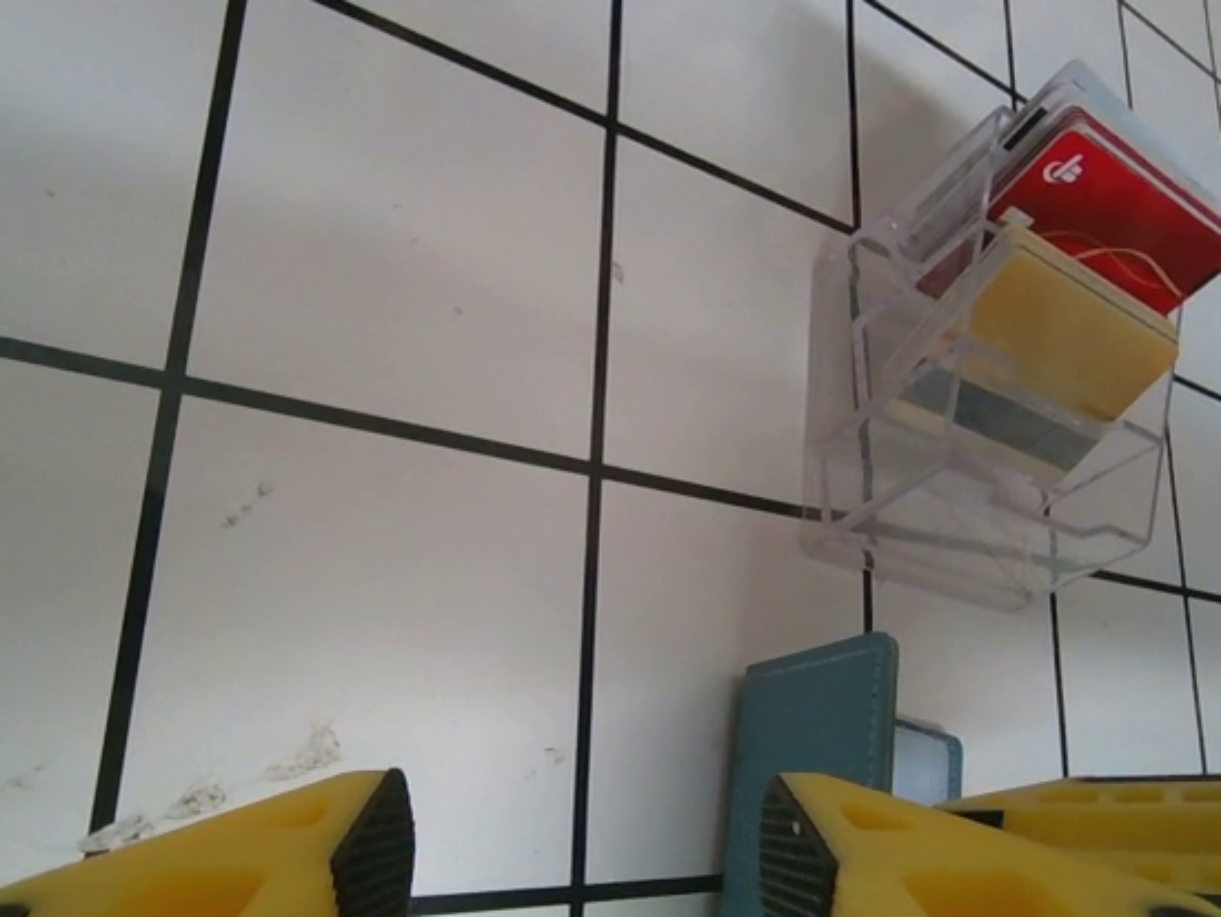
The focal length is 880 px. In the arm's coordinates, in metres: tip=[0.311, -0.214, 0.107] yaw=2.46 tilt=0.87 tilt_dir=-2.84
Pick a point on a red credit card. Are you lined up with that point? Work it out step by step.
Red credit card: pixel (1106, 212)
Where the gripper would land if lowered straight down: (311, 760)
Error right in the image ≈ 0.186 m
Error up in the image ≈ 0.143 m
Image right, in the arm's axes = (cos(yaw), sin(yaw)) = (cos(2.46), sin(2.46)) = (-0.777, 0.630)
Image up, in the arm's axes = (-sin(yaw), cos(yaw)) = (-0.630, -0.777)
Move = error right · image right + error up · image up = 0.186 · (-0.777, 0.630) + 0.143 · (-0.630, -0.777) = (-0.235, 0.006) m
New position = tip + move = (0.311, -0.214) + (-0.235, 0.006) = (0.076, -0.208) m
Length of the move = √((-0.235)² + 0.006²) = 0.235 m
Lined up (within 0.02 m)? 0.235 ≥ 0.02, so no
